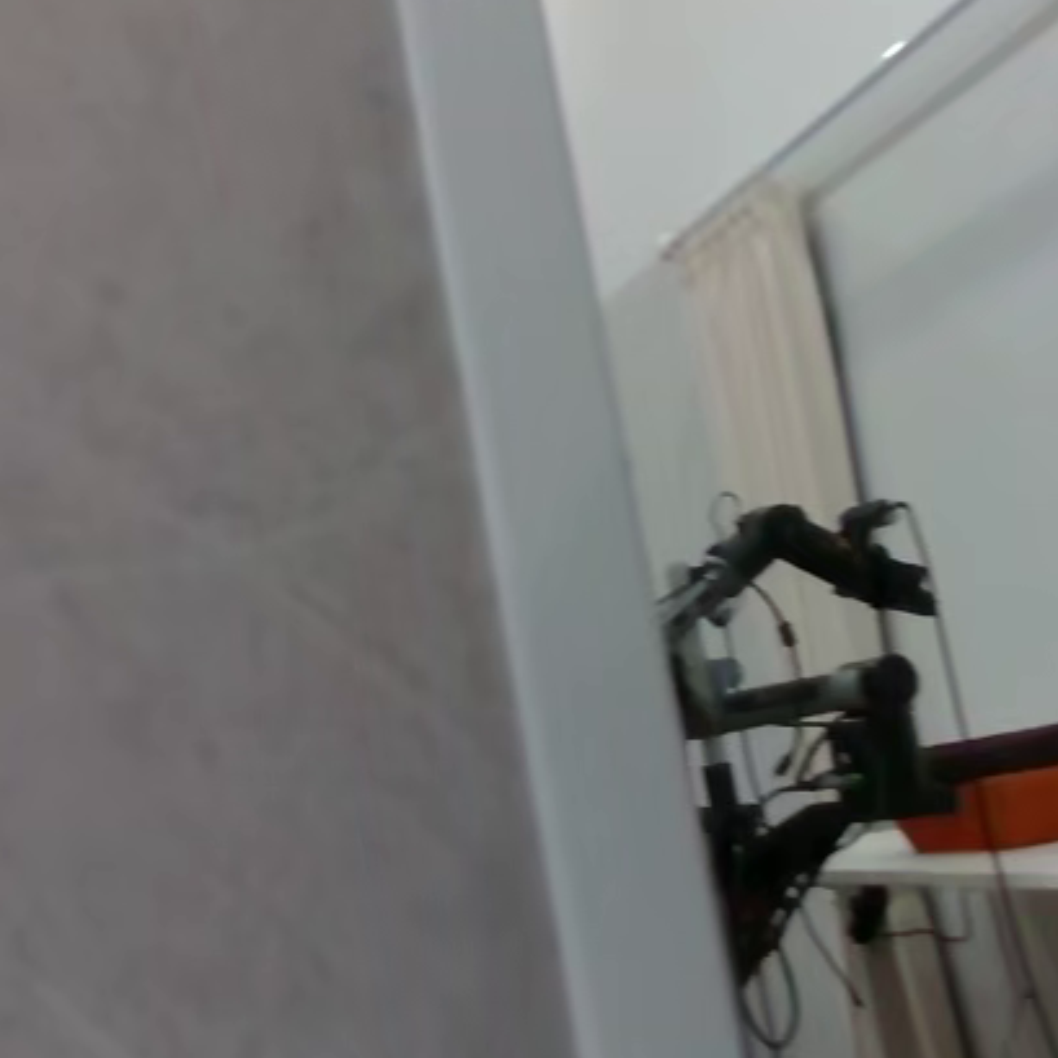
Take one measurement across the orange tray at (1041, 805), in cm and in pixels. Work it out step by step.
Physical span ≈ 9.7 cm
Edges: (997, 776), (1011, 847)
Span in the image = √((1011 - 997)² + (847 - 776)²) = 72 px
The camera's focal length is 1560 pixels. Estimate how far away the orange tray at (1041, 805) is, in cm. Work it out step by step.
Depth = focal length × physical span / span in the image = 1560 × 9.7 / 72 = 210.2 cm
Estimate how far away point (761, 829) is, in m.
1.871
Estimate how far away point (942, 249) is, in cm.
274.3
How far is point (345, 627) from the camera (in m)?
0.558
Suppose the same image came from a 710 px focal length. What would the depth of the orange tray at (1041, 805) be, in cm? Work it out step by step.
Depth = focal length × physical span / span in the image = 710 × 9.7 / 72 = 95.7 cm
